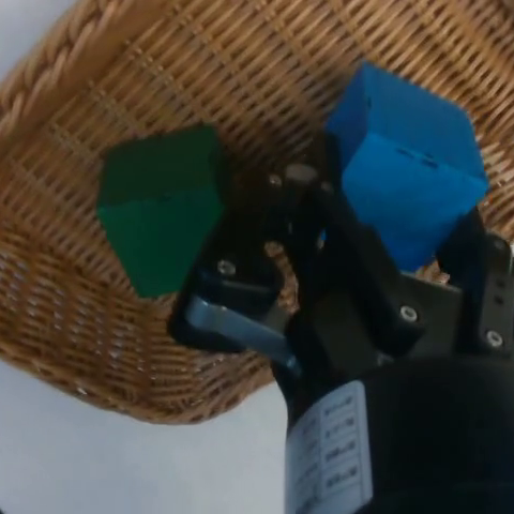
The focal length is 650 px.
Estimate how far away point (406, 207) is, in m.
0.221
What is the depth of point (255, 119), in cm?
29.1
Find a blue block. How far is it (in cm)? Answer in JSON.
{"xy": [408, 161], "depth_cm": 21.0}
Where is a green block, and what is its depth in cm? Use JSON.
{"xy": [159, 203], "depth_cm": 25.1}
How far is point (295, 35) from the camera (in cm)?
26.9
